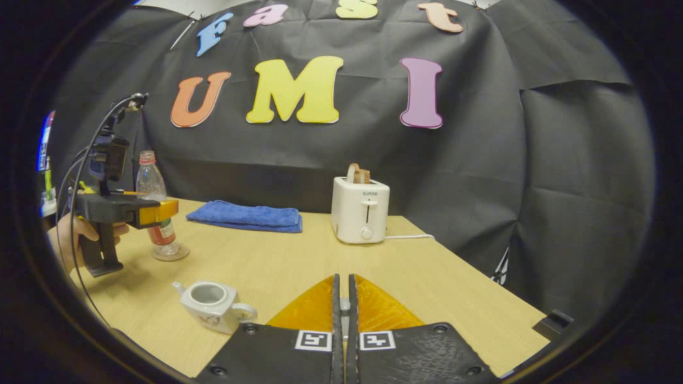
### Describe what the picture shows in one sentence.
A fisheye view over gripper jaws shows a light wooden table with a small white pot, a plastic bottle, a blue cloth and a toaster, a hand holding a gripper device on the left, and colourful letters on a black backdrop.

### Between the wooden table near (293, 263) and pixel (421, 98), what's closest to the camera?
The wooden table near (293, 263).

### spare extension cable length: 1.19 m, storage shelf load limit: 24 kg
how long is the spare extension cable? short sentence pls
The spare extension cable is 1.19 m long.

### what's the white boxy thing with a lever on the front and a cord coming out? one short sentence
It's a toaster.

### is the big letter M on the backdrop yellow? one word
Yes

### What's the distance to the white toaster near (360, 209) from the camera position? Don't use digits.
Forty-nine centimetres.

